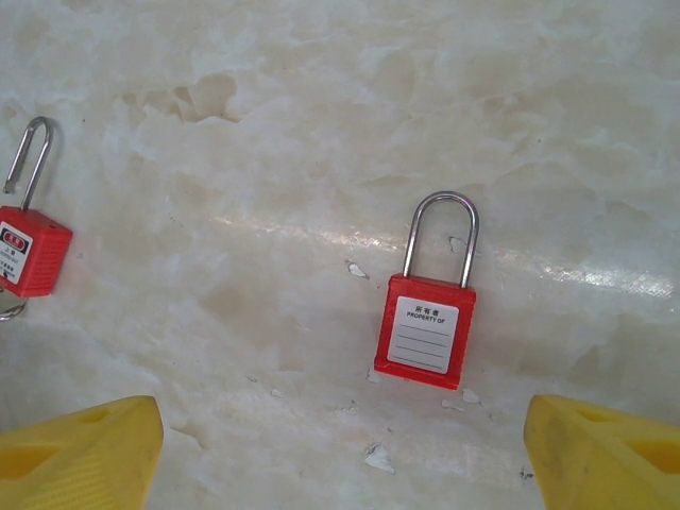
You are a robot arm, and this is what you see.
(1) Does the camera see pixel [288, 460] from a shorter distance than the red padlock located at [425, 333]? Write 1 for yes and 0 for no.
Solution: 0
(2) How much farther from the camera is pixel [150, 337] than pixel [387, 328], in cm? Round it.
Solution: 6
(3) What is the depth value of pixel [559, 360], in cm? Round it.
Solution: 19
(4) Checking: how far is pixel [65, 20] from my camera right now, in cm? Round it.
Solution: 26
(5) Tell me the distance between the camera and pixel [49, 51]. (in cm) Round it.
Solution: 26
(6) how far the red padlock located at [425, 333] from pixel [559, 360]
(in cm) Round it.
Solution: 6
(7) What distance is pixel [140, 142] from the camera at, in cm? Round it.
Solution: 25
